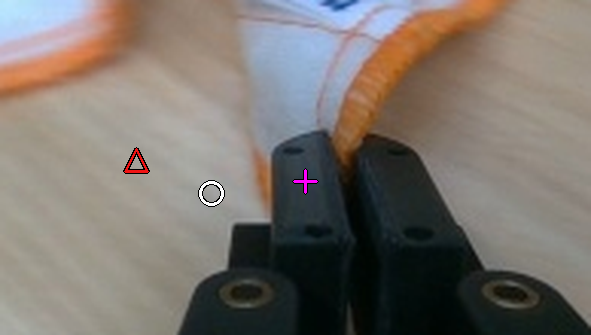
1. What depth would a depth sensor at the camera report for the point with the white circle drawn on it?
approximately 126 mm
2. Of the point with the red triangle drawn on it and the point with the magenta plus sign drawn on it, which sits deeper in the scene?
the point with the red triangle drawn on it
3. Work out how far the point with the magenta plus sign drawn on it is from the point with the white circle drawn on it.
approximately 40 mm
